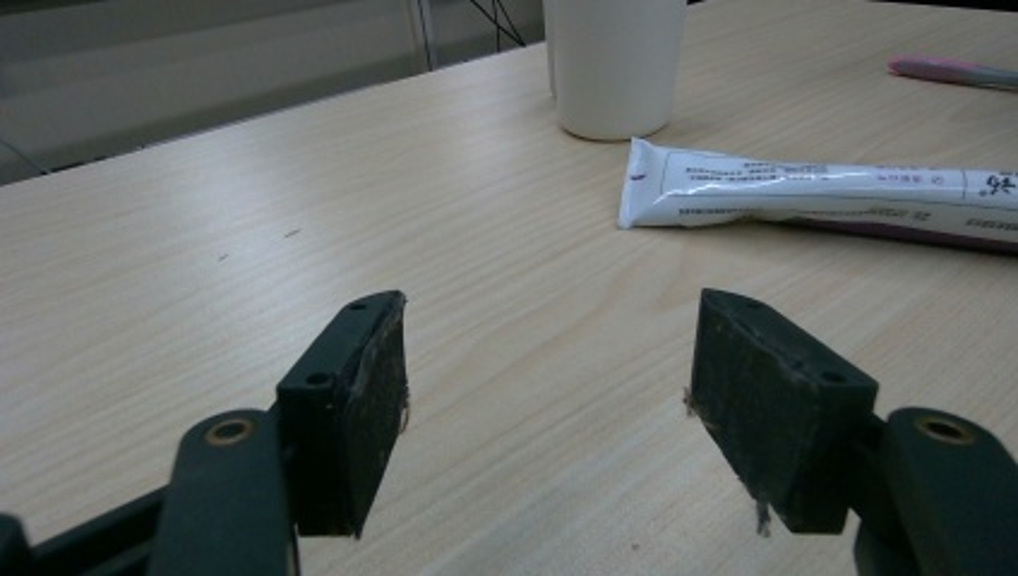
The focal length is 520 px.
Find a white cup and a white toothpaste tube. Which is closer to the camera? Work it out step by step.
White cup: pixel (613, 58), depth: about 27.5 cm
White toothpaste tube: pixel (819, 195), depth: about 19.8 cm
Depths: 19.8 < 27.5
Closer: white toothpaste tube
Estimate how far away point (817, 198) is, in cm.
19.9
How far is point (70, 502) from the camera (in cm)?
14.4
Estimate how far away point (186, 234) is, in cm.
26.2
